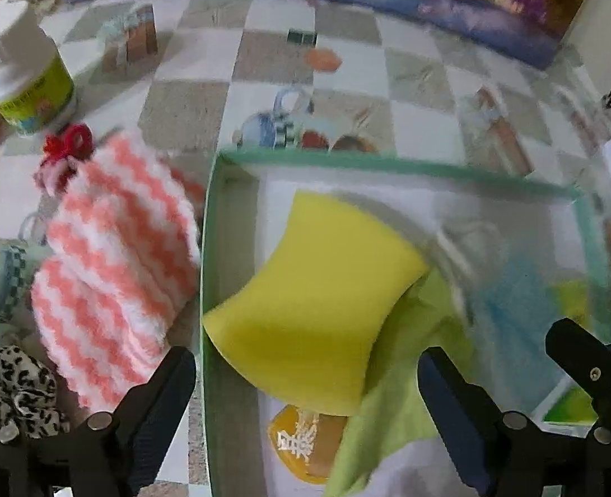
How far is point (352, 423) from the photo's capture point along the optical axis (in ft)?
0.486

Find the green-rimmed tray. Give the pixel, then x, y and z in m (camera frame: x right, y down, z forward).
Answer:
[209,268], at (-0.046, 0.010, 0.162)

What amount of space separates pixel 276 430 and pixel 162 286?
8.8cm

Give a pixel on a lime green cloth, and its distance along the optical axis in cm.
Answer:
(396,380), 16.1 cm

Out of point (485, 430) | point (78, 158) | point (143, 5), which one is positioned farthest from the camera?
point (143, 5)

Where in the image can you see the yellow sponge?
[315,305]

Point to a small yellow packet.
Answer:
[301,442]

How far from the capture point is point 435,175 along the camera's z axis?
0.205 metres

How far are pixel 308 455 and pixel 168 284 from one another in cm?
10.8

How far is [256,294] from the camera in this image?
0.148m

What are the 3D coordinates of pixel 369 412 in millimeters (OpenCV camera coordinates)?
(31, 79, 150)

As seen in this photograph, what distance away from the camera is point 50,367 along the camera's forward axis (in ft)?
0.496

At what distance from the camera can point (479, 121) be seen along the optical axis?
256 mm

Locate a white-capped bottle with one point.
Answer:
(23,72)

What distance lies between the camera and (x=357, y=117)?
23.4 cm

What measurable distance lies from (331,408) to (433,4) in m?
0.379

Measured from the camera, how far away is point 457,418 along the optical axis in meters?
0.075

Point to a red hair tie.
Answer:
[68,148]

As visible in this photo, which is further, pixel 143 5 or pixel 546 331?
pixel 143 5

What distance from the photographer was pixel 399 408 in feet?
0.535

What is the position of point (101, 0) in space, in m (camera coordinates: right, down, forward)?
(-0.221, -0.272, 0.251)

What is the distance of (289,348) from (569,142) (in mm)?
362

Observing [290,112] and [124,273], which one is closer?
[124,273]
